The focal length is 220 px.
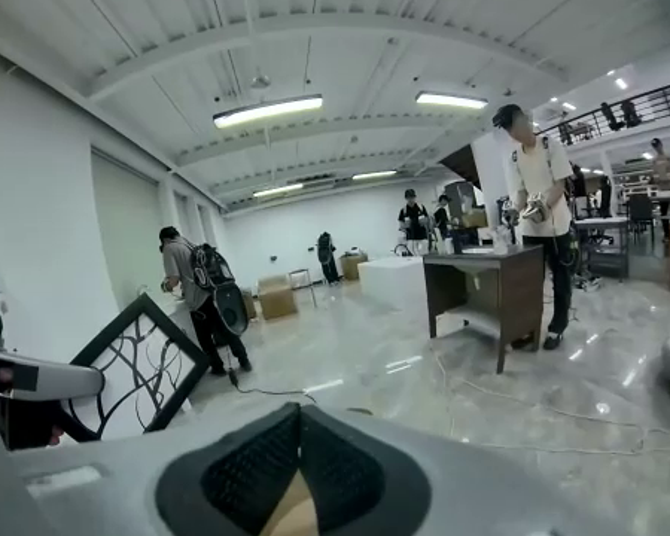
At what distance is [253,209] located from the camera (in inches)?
180.47

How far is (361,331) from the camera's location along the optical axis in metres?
2.443

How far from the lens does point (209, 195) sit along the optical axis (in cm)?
413.1

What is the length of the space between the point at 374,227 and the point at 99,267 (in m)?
4.881

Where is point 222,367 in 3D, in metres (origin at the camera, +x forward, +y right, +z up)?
(1.861, -1.070, -0.952)

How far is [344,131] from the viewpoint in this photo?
11.051ft

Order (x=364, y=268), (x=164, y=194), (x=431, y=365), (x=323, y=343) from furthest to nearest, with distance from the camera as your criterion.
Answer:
(x=364, y=268)
(x=164, y=194)
(x=323, y=343)
(x=431, y=365)

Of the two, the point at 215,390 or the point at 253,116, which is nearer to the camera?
the point at 215,390

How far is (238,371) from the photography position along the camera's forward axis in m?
1.884

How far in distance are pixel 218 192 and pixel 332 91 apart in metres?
3.129

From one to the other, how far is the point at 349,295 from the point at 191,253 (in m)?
3.136

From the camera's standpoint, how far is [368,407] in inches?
47.22

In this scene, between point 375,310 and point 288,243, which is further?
point 288,243

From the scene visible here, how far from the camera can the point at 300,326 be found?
2976 mm

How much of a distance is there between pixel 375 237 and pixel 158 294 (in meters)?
4.371

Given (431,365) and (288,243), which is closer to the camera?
(431,365)

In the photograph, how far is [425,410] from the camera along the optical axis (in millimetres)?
1092

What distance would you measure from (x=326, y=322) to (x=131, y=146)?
10.948ft

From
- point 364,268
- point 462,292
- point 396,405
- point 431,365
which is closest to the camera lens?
point 396,405

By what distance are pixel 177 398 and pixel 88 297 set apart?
5.952 ft

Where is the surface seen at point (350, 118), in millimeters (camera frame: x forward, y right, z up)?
(3329, 306, 2369)

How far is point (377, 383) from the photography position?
1434 millimetres

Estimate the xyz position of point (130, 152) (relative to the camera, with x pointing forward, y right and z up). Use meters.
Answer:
(1.851, -2.279, 1.438)
